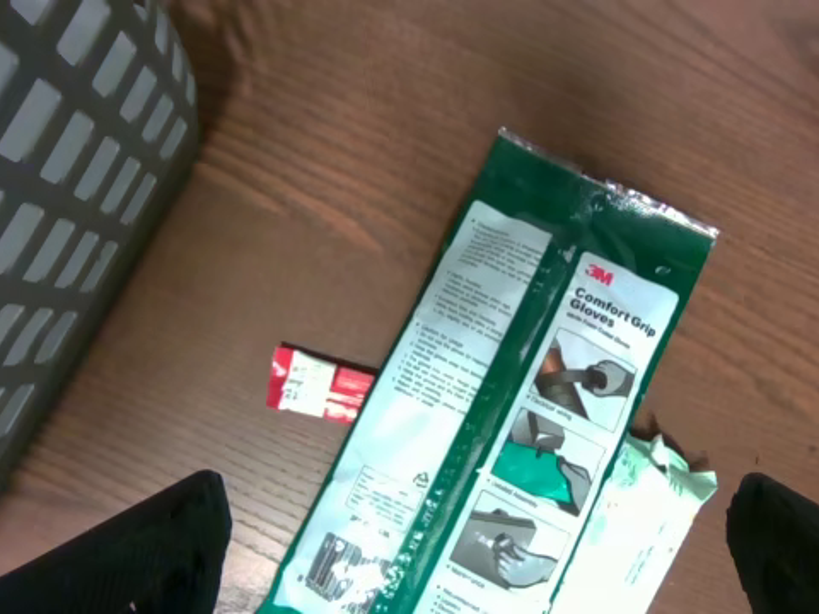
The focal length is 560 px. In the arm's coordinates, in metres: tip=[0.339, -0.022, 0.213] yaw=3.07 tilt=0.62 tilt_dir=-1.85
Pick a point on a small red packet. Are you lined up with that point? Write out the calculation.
Small red packet: pixel (321, 384)
Going straight down, the gripper lands at: (416, 429)
Gap right in the picture ≈ -0.052 m
Gap up in the picture ≈ 0.022 m
Picture right, in the arm's axes = (cos(yaw), sin(yaw)) = (cos(3.07), sin(3.07)) = (-0.997, 0.072)
Picture up, in the arm's axes = (-sin(yaw), cos(yaw)) = (-0.072, -0.997)
Move = gap right × picture right + gap up × picture up = -0.052 × (-0.997, 0.072) + 0.022 × (-0.072, -0.997) = (0.050, -0.026) m
Goal = tip + move = (0.339, -0.022) + (0.050, -0.026) = (0.389, -0.048) m
Length of the move = √(0.050² + (-0.026)²) = 0.056 m
Lined up (within 0.02 m)? 0.056 ≥ 0.02, so no
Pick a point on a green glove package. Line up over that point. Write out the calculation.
Green glove package: pixel (442, 531)
Going straight down, the gripper lands at: (416, 429)
Gap right in the picture ≈ 0.014 m
Gap up in the picture ≈ -0.052 m
Picture right, in the arm's axes = (cos(yaw), sin(yaw)) = (cos(3.07), sin(3.07)) = (-0.997, 0.072)
Picture up, in the arm's axes = (-sin(yaw), cos(yaw)) = (-0.072, -0.997)
Move = gap right × picture right + gap up × picture up = 0.014 × (-0.997, 0.072) + (-0.052) × (-0.072, -0.997) = (-0.010, 0.053) m
Goal = tip + move = (0.339, -0.022) + (-0.010, 0.053) = (0.329, 0.031) m
Length of the move = √((-0.010)² + 0.053²) = 0.054 m
Lined up before the move (within 0.02 m)? 0.054 ≥ 0.02, so no
